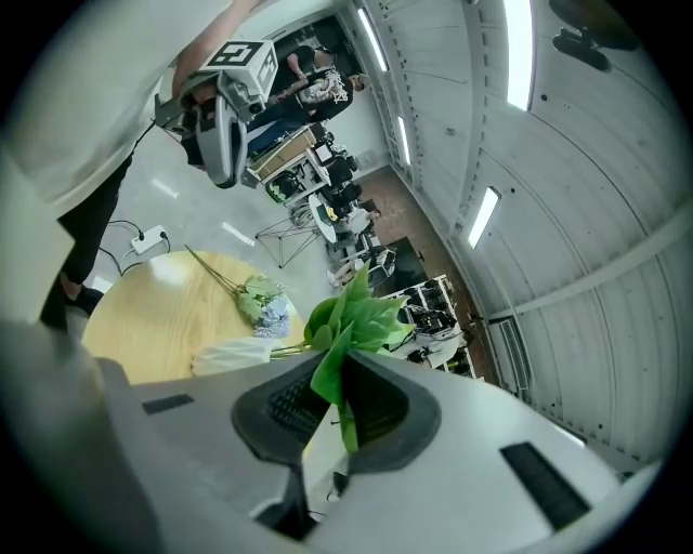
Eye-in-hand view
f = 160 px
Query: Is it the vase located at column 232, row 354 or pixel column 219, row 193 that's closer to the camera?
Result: vase located at column 232, row 354
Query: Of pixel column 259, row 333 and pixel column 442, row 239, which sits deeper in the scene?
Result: pixel column 442, row 239
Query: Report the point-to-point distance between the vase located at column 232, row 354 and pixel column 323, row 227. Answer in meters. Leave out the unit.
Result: 1.39
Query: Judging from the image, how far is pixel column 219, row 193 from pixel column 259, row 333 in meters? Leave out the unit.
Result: 1.57
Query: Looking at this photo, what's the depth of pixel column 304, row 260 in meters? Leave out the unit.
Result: 2.34
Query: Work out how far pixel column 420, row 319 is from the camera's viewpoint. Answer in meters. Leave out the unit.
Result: 1.28
